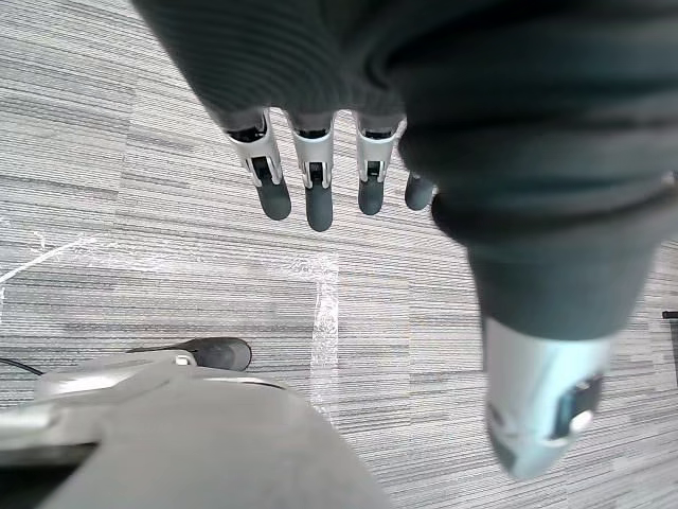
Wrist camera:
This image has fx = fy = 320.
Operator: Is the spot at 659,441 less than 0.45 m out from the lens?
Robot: no
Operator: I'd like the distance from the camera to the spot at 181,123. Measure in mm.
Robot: 534
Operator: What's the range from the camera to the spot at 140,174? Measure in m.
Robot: 0.503
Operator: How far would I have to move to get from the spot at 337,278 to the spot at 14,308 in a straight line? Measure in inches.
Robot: 18.4
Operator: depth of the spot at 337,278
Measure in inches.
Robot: 23.8
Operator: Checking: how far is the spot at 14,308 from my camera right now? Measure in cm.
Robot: 42.8
